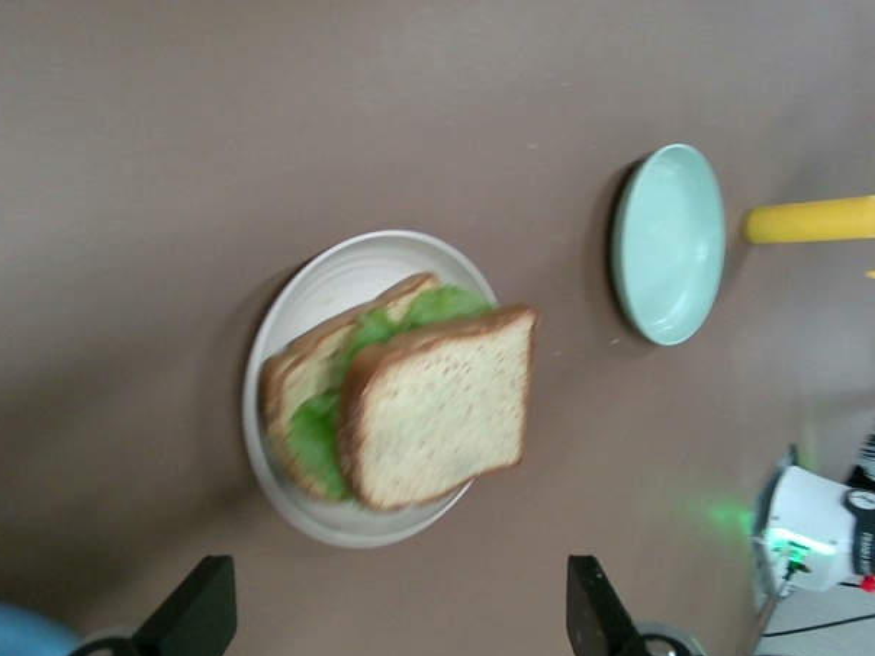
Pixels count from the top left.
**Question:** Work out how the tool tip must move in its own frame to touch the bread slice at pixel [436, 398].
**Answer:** right 0.3 in; up 0.9 in; forward 6.5 in

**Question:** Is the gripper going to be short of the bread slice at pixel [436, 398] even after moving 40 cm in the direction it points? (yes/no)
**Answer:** no

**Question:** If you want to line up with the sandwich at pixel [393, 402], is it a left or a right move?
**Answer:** left

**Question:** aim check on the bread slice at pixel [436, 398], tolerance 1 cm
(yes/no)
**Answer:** no

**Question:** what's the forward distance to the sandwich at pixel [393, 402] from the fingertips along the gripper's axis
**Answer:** 5.7 in

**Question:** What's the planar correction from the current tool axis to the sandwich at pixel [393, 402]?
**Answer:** left 0.6 in; up 0.9 in

